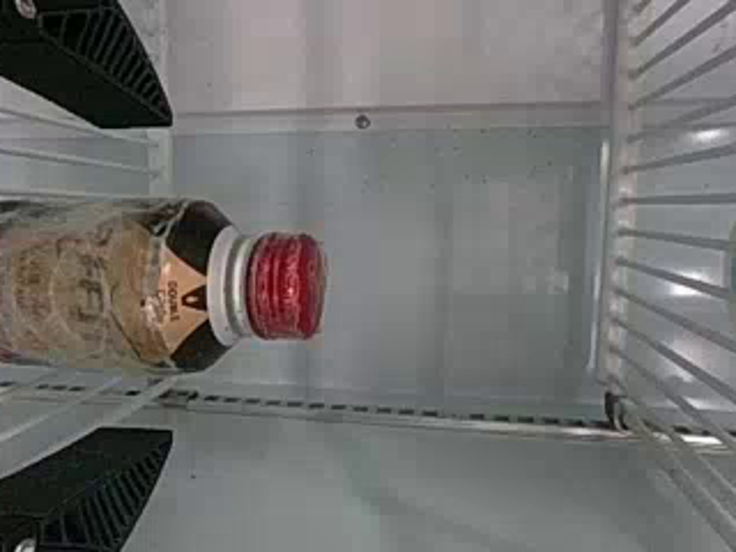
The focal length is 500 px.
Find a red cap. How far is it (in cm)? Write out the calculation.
Position in the image: (288, 270)
Endpoints: (282, 335), (290, 234)
Apparent span = √((290 - 282)² + (335 - 234)²) = 101 px
Physical span ≈ 3.4 cm
Distance from the camera = focal length × physical span / apparent span = 500 × 3.4 / 101 = 16.8 cm
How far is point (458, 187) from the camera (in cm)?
31.8
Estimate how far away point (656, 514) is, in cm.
20.8
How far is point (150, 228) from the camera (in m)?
0.162
